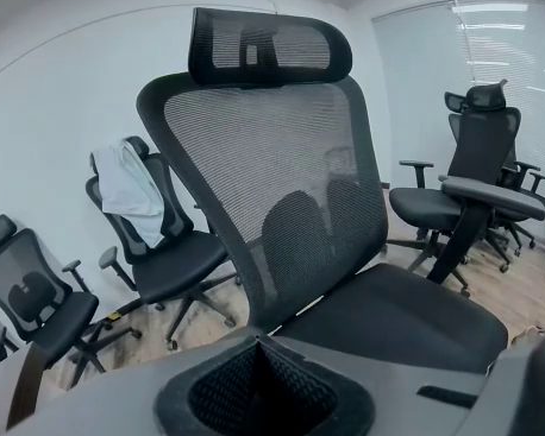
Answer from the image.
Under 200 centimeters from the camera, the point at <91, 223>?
yep

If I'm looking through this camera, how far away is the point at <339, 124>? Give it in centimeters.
about 40.3 centimeters

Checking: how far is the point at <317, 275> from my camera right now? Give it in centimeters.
about 37.7 centimeters

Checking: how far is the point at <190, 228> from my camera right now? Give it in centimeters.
about 111.4 centimeters

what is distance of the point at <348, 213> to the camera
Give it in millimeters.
about 409 millimeters

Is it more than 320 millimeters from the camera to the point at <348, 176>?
yep

